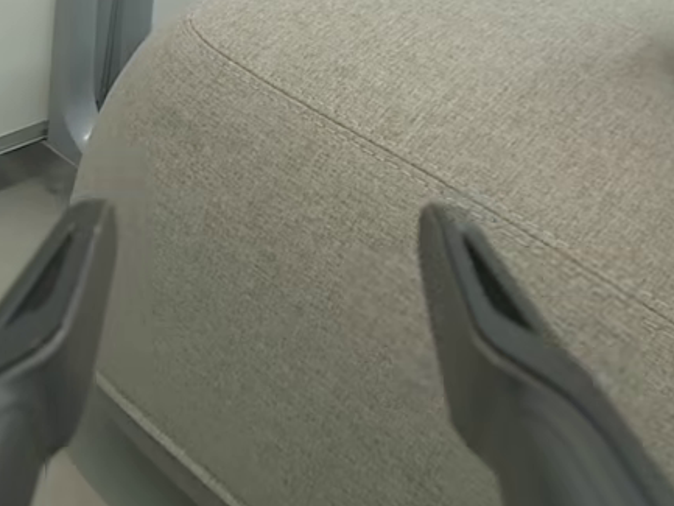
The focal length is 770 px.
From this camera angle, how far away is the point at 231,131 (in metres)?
0.337

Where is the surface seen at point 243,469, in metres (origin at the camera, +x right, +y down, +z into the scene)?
(-0.047, 0.109, 0.392)

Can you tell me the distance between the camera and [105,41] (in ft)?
2.186

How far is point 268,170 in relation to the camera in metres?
0.328

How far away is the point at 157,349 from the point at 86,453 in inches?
7.08

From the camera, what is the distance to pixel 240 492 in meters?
0.404

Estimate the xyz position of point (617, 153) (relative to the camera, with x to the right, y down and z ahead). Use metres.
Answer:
(0.114, -0.041, 0.322)

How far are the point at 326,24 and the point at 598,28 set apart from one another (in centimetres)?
14.6

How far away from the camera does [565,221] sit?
11.86 inches

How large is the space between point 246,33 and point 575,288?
7.32 inches

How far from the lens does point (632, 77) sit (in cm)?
36.8

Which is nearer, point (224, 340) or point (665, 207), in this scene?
point (665, 207)

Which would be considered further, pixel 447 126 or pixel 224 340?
pixel 224 340

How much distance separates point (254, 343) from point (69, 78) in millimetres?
405

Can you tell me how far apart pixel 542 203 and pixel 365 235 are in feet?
0.228

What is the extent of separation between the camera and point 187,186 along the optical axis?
347 mm

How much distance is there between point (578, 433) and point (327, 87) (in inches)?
10.73

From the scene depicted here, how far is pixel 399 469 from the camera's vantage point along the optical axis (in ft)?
1.081

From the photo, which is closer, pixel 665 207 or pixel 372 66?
pixel 665 207

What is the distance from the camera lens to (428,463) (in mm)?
320

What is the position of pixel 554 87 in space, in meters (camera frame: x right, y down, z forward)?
(0.096, -0.074, 0.345)
